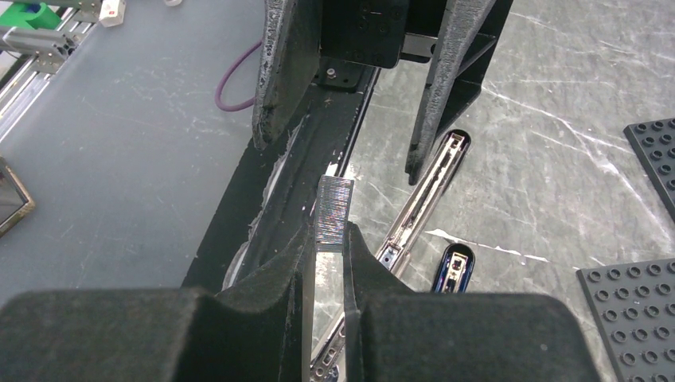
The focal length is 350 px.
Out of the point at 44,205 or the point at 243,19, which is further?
the point at 243,19

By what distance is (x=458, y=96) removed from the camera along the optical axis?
0.153m

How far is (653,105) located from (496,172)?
0.616 ft

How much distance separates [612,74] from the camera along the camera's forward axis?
1.287 ft

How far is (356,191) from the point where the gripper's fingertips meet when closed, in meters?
0.230

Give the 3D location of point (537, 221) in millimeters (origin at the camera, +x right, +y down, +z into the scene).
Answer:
(188, 31, 333)

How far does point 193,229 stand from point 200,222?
0.011 meters

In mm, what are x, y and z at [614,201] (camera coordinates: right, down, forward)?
(261, 12, 330)

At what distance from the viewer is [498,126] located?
0.386 meters

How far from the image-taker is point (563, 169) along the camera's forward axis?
1.154ft

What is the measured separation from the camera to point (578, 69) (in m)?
0.402

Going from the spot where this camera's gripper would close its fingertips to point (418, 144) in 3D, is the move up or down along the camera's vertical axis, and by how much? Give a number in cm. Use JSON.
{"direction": "up", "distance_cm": 3.3}

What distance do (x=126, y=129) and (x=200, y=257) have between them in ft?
0.776

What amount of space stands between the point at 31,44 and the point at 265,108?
0.677 metres

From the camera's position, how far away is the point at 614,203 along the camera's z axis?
329mm

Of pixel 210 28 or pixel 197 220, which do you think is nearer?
pixel 197 220

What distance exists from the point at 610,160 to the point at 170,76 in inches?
22.18

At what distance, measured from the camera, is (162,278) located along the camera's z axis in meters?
0.363

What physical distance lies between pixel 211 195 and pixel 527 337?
0.406 m

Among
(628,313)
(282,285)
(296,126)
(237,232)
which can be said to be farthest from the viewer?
(296,126)

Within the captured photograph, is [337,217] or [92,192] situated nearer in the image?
[337,217]

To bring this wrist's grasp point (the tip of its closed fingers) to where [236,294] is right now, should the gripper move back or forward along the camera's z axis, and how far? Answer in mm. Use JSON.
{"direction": "back", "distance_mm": 74}

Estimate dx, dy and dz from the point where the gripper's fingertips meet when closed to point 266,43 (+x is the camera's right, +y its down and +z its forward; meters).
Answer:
(-0.020, -0.068, -0.033)

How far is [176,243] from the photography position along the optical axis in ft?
1.244

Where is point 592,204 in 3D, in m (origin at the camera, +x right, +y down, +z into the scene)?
(0.242, 0.014, 0.332)

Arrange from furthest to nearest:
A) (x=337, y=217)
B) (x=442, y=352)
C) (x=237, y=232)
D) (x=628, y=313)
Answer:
(x=237, y=232), (x=628, y=313), (x=337, y=217), (x=442, y=352)

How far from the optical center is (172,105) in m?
0.475
